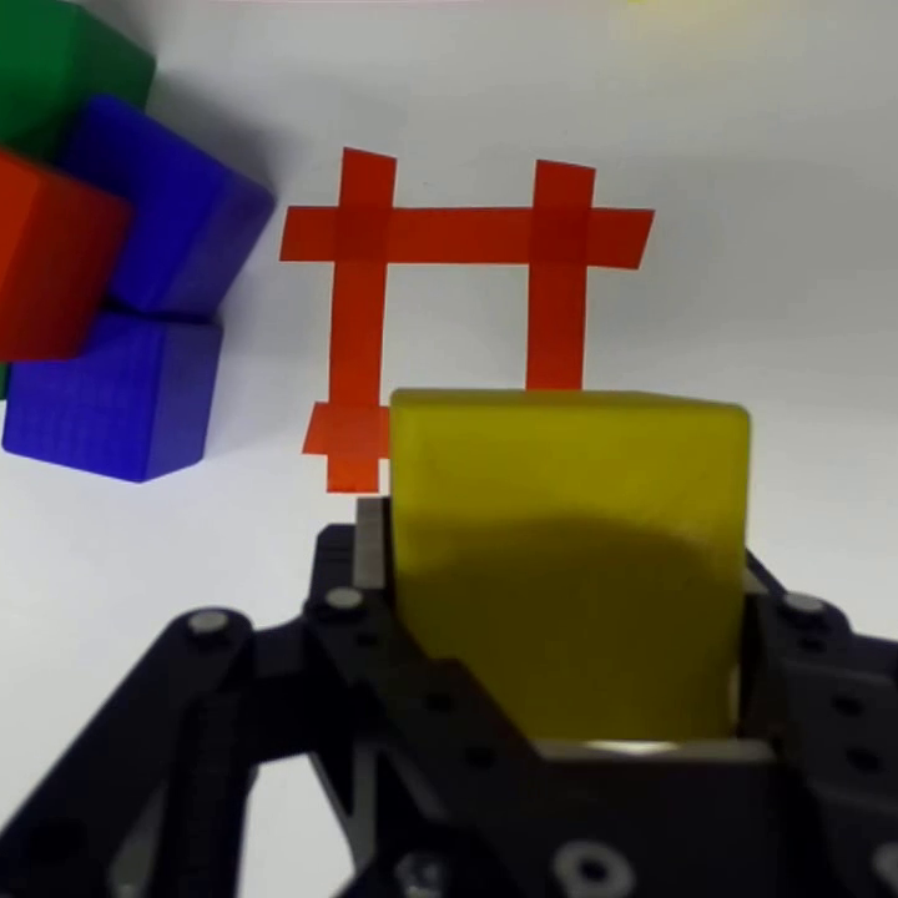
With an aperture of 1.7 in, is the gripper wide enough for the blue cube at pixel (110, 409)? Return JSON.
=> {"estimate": false}
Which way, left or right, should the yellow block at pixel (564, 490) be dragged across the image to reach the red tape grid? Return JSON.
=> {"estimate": "left"}
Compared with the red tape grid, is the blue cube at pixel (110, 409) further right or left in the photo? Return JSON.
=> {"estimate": "left"}
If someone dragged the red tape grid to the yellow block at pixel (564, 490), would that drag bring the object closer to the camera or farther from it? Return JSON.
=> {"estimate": "closer"}
